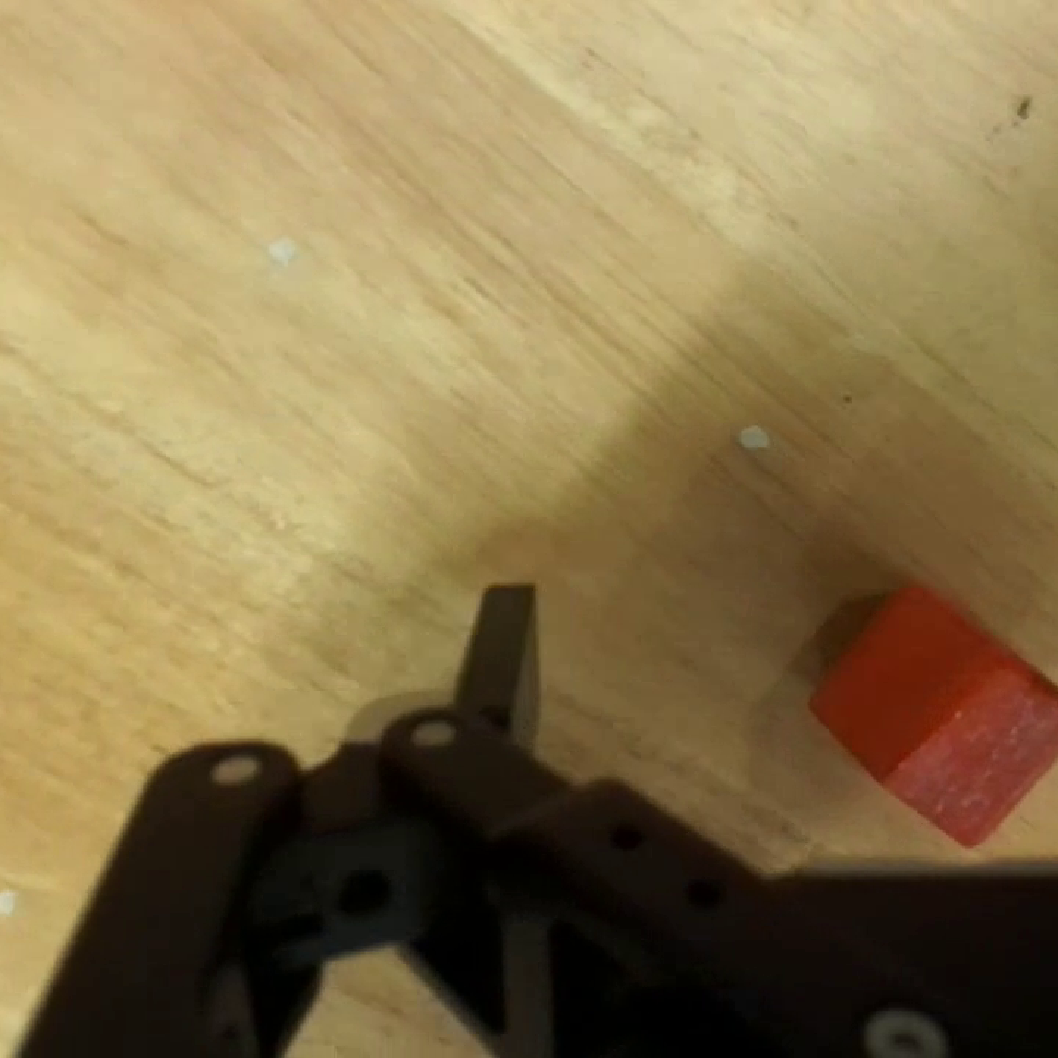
> Is the breadth of the red block smaller than 2 centimetres? Return a boolean.
False
